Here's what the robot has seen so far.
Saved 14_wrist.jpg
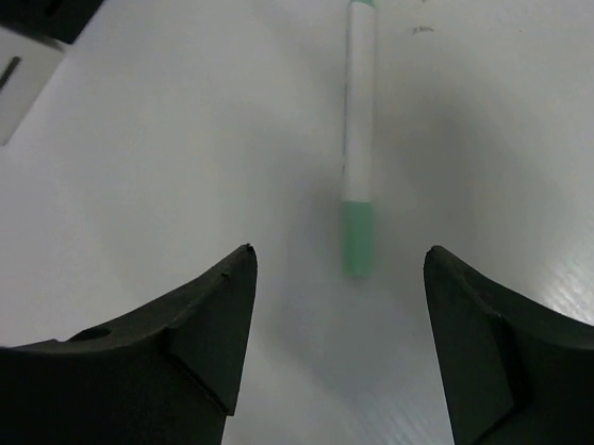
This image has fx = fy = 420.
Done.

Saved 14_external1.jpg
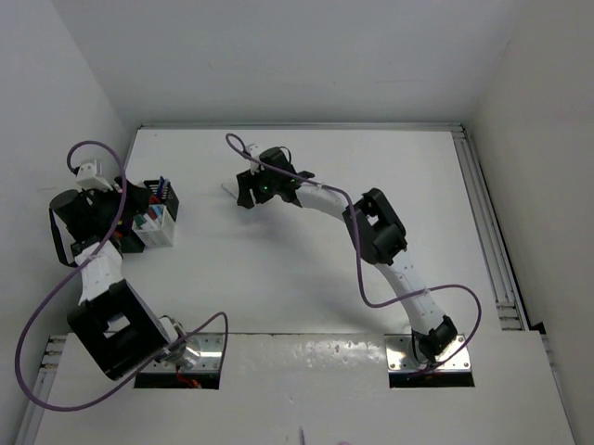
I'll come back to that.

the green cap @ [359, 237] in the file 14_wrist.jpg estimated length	3 cm
